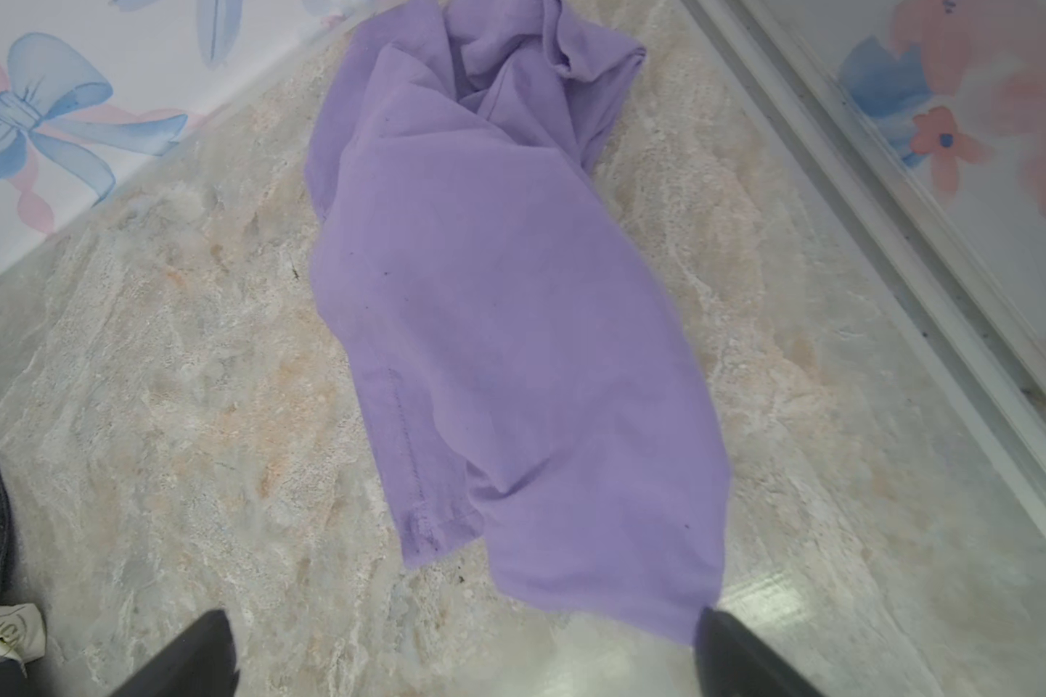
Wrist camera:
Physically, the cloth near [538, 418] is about 369 mm in length.
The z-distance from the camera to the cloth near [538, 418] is 240 mm.
